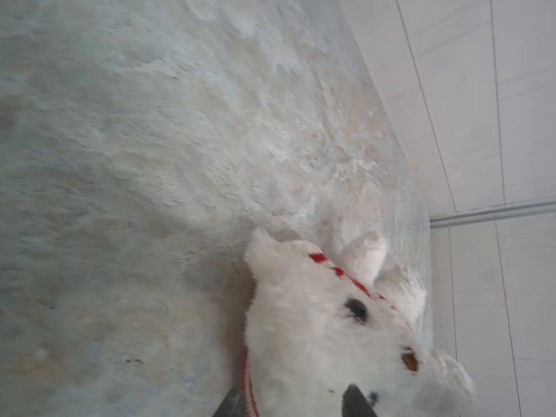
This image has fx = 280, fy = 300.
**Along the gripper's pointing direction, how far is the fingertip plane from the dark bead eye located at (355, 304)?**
around 65 mm

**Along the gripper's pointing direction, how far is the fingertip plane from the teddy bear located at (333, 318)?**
around 55 mm

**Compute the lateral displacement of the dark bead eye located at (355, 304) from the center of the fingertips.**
right: 37 mm

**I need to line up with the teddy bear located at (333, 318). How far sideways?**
right: 23 mm

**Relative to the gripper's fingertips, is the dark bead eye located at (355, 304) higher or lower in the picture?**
higher

